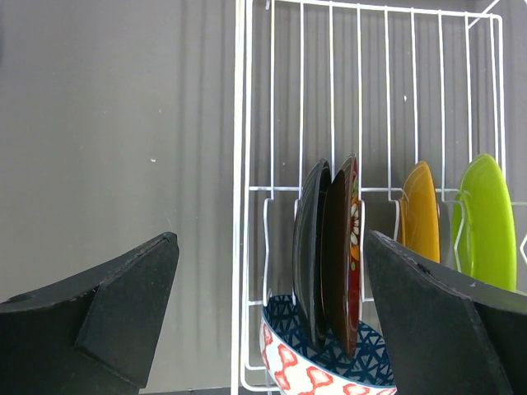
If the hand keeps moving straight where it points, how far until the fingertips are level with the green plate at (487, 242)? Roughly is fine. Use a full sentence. Moving straight along its axis, the tool tip reaches the level of the green plate after 50 mm.
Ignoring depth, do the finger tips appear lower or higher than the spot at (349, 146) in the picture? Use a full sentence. The finger tips are lower in the picture.
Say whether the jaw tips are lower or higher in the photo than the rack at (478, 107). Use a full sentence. The jaw tips are lower in the photo.
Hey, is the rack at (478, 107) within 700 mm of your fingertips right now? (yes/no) Yes.
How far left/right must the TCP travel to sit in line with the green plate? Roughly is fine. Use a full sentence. Laterally, the green plate lies away from the gripper tips by 165 mm to the right.
